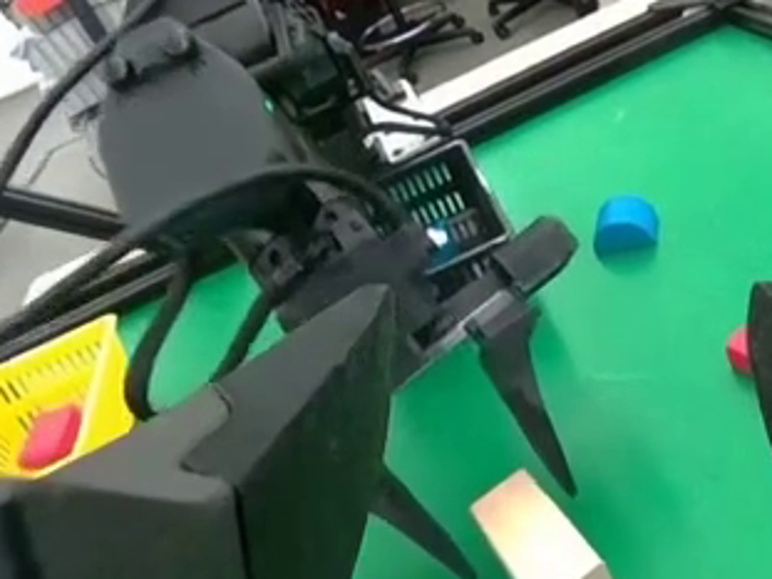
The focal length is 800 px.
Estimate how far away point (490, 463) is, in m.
0.38
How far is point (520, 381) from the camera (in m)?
0.33
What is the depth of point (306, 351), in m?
0.08
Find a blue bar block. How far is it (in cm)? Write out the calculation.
Position in the image: (626, 219)
Edges: (596, 226), (659, 226)
Size in pixels = 659 - 596 = 63 px
True size ≈ 3.7 cm
Distance from the camera = focal length × true size / size in pixels = 800 × 3.7 / 63 = 47.0 cm
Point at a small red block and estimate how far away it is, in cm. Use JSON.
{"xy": [53, 431], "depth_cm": 50.3}
